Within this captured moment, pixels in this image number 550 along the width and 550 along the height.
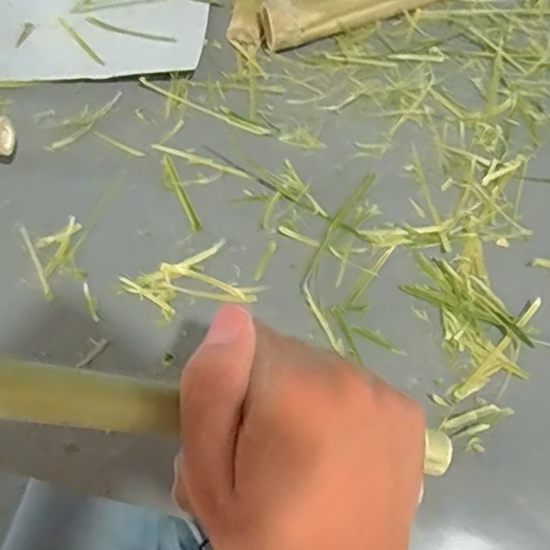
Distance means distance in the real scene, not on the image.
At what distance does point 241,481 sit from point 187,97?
28.5 centimetres

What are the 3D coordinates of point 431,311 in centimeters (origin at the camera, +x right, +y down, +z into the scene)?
(8.8, 2.0, 32.2)

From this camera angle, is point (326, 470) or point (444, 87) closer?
point (326, 470)

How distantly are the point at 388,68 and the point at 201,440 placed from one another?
1.035 ft

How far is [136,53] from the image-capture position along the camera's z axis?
0.415 m

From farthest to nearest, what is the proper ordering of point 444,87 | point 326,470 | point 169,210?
point 444,87
point 169,210
point 326,470

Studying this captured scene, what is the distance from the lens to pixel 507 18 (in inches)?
17.01

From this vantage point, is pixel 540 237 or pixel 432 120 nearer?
pixel 540 237

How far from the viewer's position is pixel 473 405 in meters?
0.295

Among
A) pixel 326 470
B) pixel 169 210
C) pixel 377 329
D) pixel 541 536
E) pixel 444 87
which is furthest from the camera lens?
pixel 444 87

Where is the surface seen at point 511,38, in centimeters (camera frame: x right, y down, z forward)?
(17.4, -17.3, 42.2)

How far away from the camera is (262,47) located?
0.422 meters

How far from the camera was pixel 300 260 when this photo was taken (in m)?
0.341

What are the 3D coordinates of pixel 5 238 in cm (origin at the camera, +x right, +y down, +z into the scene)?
(-15.6, -2.1, 34.4)

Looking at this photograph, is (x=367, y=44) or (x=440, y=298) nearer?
(x=440, y=298)

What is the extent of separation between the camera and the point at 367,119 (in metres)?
0.393

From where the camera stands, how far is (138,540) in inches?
22.59

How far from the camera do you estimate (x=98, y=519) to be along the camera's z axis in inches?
21.98

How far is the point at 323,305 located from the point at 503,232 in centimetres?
12.3

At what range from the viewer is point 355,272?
33.6cm

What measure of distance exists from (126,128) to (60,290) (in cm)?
12.5

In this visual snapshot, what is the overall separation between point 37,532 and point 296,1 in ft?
1.704

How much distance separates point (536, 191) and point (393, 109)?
110mm
